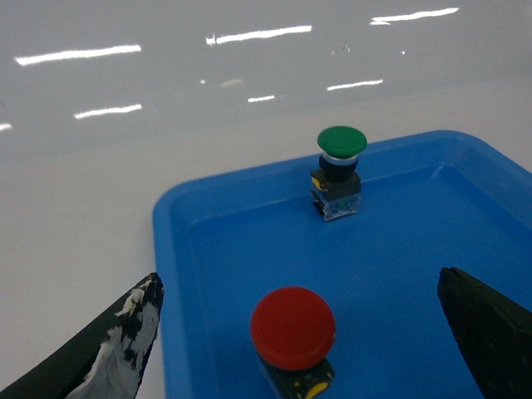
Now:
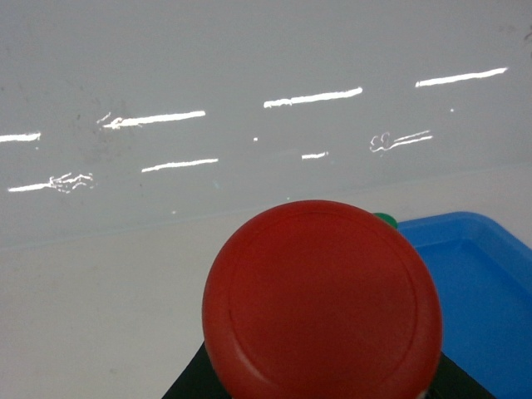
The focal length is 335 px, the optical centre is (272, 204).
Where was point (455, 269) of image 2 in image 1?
[436, 203]
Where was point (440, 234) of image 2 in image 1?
[414, 159]
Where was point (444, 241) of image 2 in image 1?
[419, 168]
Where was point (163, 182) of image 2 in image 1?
[32, 98]
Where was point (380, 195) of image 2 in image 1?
[336, 117]
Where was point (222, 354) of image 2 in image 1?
on the gripper
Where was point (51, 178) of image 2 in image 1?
out of view
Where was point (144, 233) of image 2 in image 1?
[9, 173]
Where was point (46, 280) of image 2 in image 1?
out of view
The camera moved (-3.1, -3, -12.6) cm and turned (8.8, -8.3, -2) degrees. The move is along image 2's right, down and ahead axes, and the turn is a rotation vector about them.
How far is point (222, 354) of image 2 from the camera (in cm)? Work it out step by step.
Same point in image 1: it moves with the camera, so can't triangulate
Estimated depth ≈ 6.3 cm
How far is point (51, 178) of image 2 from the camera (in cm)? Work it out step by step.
Same point in image 1: out of view, so can't triangulate
Estimated depth ≈ 53.0 cm
